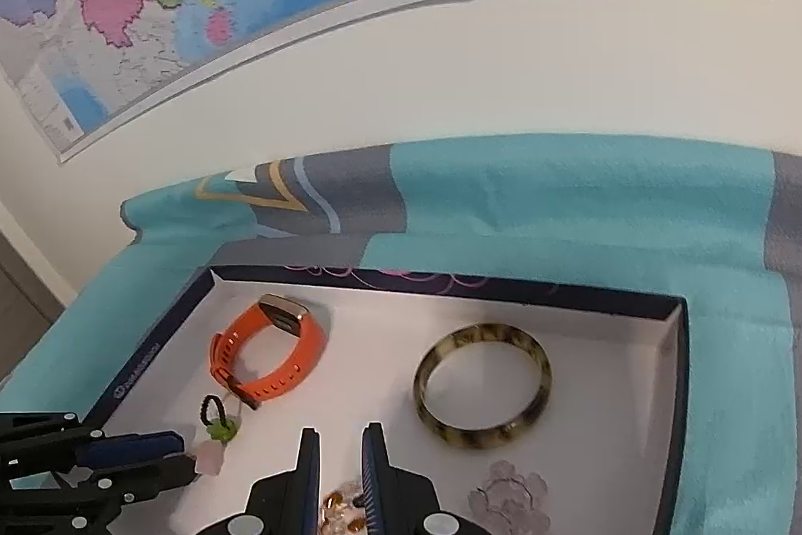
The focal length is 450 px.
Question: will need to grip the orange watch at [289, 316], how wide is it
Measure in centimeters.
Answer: I'd put it at 6.2cm.

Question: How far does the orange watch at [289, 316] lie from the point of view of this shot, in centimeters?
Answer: Approximately 25.1cm.

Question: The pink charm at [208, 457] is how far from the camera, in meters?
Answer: It's roughly 0.225m from the lens.

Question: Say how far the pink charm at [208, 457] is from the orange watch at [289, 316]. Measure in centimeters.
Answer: 9.0cm or so.

